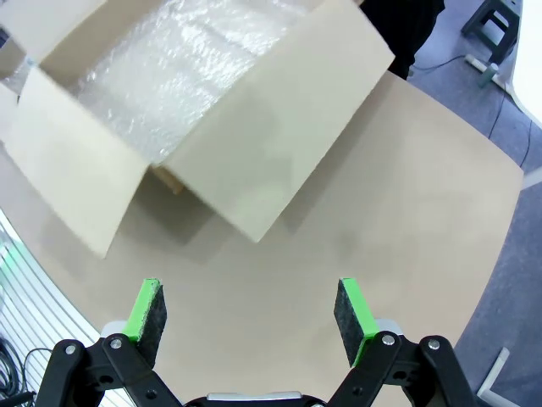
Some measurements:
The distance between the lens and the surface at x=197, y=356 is 14.8 inches.
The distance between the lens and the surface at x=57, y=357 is 2.9 inches.
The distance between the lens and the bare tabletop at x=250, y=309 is 15.2 inches.
